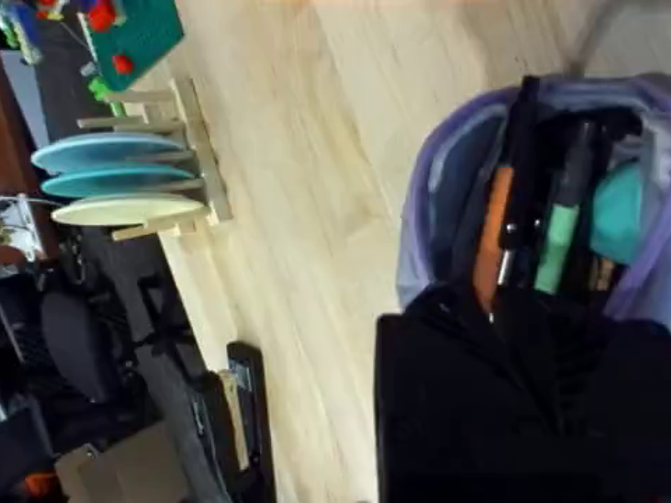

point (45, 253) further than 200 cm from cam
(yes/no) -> no
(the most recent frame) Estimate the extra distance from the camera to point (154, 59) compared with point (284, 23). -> about 12.1 cm
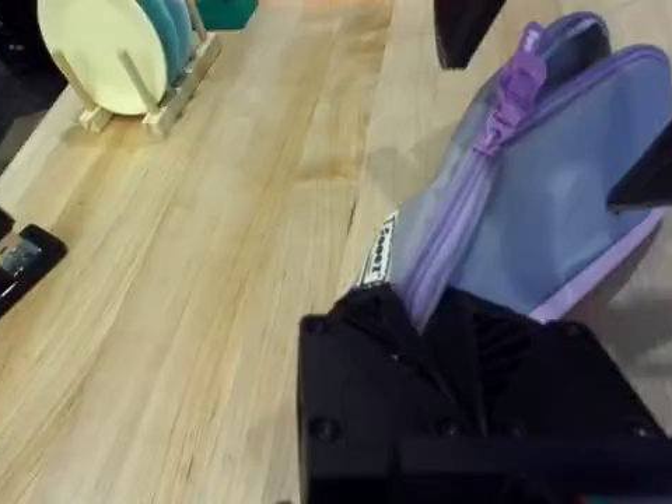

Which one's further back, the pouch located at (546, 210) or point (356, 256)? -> point (356, 256)
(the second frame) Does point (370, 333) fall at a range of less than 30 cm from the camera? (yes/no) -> yes
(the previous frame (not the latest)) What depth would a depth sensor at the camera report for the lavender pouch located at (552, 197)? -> about 20.2 cm
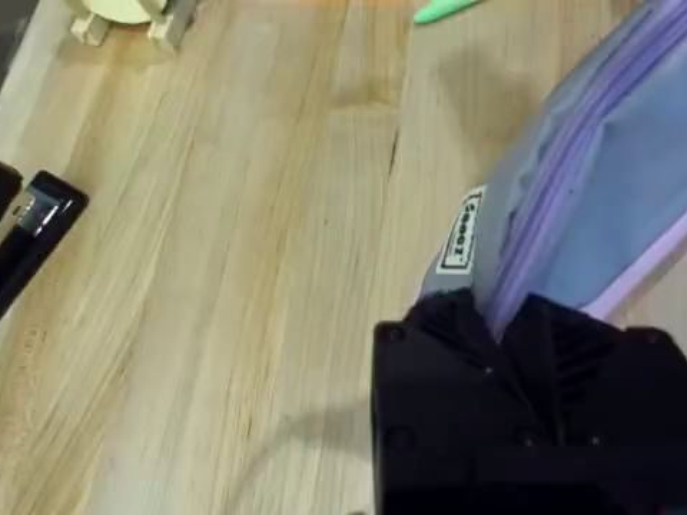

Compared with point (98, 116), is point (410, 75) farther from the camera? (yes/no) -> no
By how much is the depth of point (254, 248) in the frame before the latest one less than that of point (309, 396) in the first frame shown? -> 11.2 cm
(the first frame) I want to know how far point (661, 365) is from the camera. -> about 12.0 cm
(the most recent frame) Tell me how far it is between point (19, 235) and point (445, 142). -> about 27.2 cm
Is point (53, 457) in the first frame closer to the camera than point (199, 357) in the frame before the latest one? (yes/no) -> no
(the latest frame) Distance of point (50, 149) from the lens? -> about 38.1 cm
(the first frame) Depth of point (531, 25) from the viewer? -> about 23.9 cm
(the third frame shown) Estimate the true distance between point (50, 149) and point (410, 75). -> about 25.9 cm
